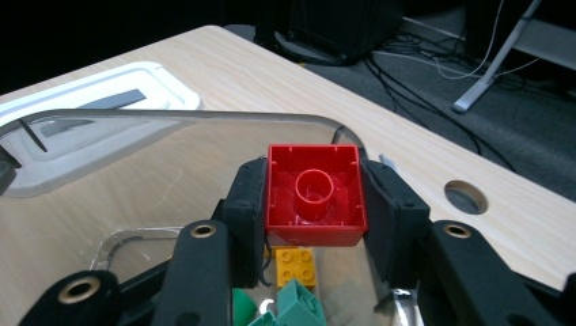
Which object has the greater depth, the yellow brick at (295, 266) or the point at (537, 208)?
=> The point at (537, 208)
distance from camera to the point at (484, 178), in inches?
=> 14.5 in
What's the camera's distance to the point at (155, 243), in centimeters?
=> 27.5 cm
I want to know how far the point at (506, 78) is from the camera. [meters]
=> 1.800 m
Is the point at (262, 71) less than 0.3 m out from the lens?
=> No
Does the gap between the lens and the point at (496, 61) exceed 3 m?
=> No
